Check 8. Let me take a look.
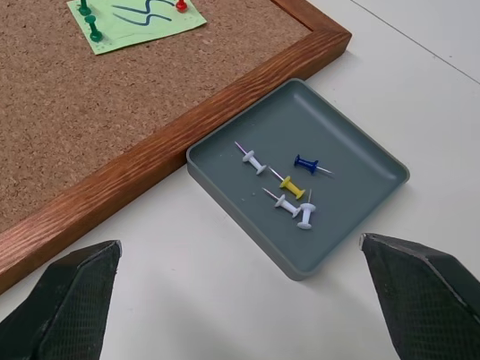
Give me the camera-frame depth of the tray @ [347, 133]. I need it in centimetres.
20.7 centimeters
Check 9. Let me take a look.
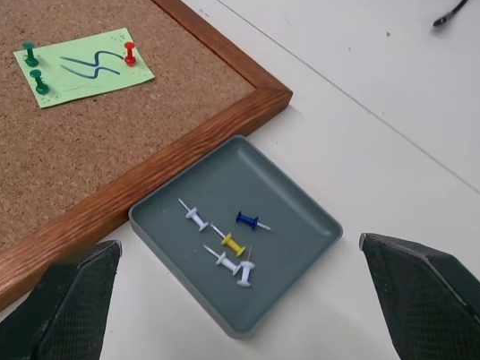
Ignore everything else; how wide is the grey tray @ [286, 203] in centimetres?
9.0 centimeters
